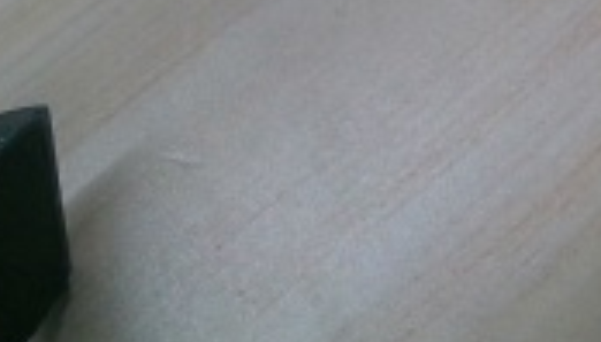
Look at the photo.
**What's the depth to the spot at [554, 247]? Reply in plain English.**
It's about 8.0 centimetres away.

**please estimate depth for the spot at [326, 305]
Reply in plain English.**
That's 7.9 centimetres.

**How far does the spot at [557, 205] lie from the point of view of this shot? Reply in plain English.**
8.2 centimetres, roughly.

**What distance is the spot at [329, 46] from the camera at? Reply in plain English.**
Approximately 9.0 centimetres.

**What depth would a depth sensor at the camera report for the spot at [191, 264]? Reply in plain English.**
It's roughly 8.2 centimetres from the lens.

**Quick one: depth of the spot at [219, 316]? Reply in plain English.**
Somewhere near 7.9 centimetres.

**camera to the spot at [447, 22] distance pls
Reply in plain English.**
The depth is 9.1 centimetres.

